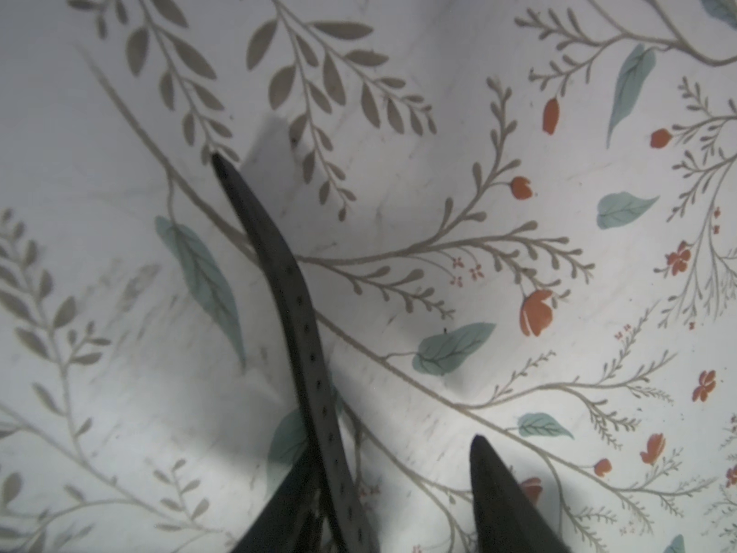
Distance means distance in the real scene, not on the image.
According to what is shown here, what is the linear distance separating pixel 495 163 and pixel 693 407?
0.530ft

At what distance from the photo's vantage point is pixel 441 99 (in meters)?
0.088

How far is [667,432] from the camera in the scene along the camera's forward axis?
0.139 metres

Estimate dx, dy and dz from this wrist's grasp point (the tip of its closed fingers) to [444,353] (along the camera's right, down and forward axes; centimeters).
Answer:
(1.7, -2.6, 0.8)

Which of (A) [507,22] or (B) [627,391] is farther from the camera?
(B) [627,391]

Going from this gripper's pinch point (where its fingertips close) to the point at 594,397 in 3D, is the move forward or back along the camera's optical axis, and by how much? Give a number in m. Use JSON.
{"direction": "forward", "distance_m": 0.028}

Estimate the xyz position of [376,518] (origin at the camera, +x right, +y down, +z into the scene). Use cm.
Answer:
(0.3, 7.9, 10.9)

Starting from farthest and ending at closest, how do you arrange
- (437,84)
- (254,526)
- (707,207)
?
(707,207)
(437,84)
(254,526)

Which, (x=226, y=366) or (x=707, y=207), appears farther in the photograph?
(x=707, y=207)

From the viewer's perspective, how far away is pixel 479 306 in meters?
0.103

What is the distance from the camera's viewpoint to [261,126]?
0.080m

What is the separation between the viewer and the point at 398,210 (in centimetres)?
9.1

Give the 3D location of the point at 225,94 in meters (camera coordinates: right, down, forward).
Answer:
(-0.034, -0.041, 0.077)

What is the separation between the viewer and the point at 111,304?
0.263 feet

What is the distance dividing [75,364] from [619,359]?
18.2 centimetres

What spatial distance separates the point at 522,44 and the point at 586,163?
43 millimetres

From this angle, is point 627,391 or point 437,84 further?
point 627,391

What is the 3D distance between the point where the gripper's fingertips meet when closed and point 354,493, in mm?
23

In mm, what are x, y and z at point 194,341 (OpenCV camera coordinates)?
(-45, 16, 86)

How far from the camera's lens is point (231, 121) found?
78 mm

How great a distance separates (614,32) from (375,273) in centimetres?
11.0

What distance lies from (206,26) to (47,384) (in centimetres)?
8.7

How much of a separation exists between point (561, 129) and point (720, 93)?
7.8cm

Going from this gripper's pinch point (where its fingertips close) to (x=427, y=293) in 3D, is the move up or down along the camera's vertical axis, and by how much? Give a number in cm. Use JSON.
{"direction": "up", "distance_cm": 4.5}

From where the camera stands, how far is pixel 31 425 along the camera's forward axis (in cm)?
8.1

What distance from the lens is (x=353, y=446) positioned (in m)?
0.102

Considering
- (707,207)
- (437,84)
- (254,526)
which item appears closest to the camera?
(254,526)
